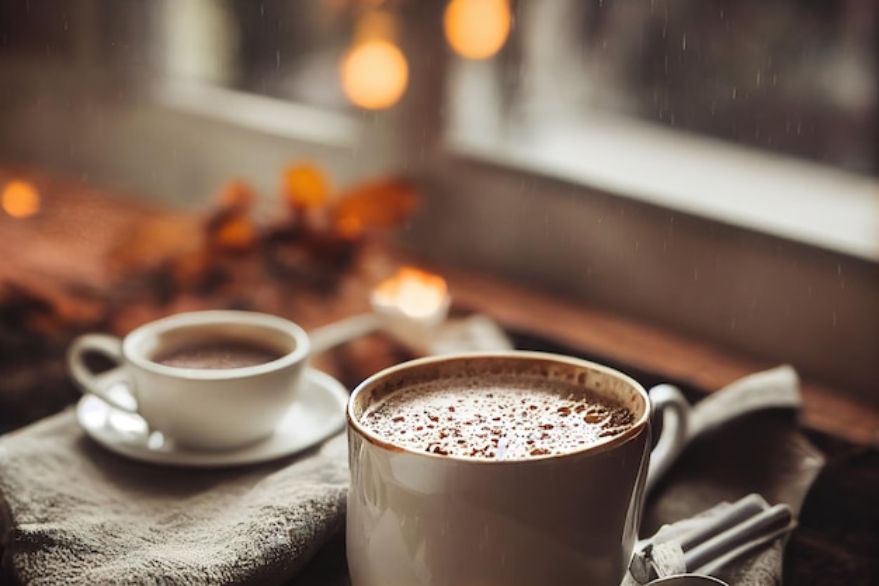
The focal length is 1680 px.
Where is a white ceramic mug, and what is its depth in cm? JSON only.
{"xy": [200, 387], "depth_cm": 74.3}
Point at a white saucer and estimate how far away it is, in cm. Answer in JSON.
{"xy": [284, 439], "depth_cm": 76.9}
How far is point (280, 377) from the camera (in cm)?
75.6
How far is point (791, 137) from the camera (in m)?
1.08
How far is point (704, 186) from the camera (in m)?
1.09
